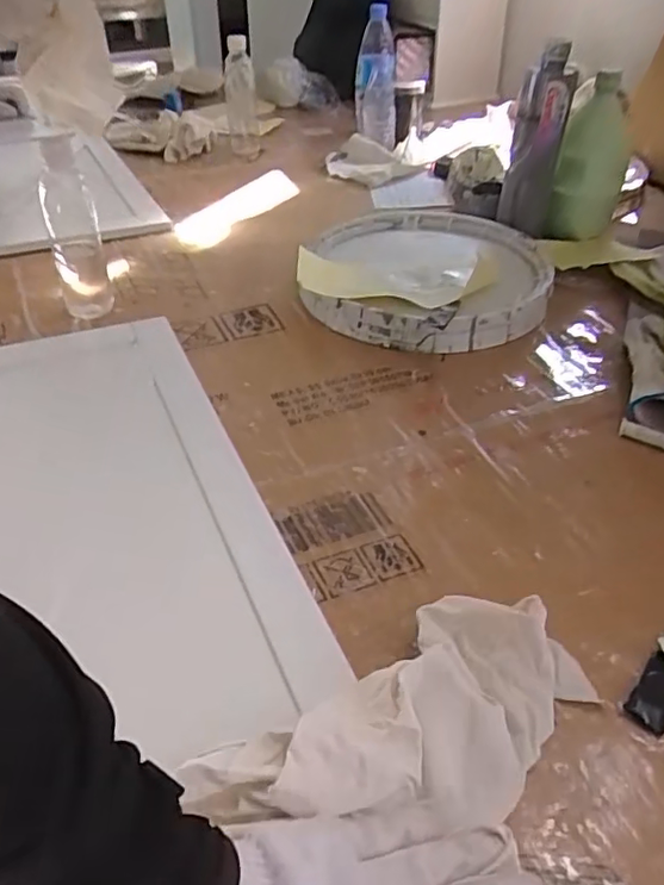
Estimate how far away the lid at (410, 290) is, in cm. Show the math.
Edges: (296, 266), (551, 293)
Real size ≈ 30.9 cm
Apparent size = sqrt((551 - 296)^2 + (293 - 266)^2) = 256 px
Focal length ≈ 670 px
Distance = focal length * real size / apparent size = 670 * 30.9 / 256 = 80.9 cm
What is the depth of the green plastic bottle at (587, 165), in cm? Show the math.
Edges: (615, 70), (574, 240)
Real size ≈ 22.2 cm
Apparent size = sqrt((615 - 574)^2 + (240 - 70)^2) = 175 px
Distance = focal length * real size / apparent size = 670 * 22.2 / 175 = 85.0 cm
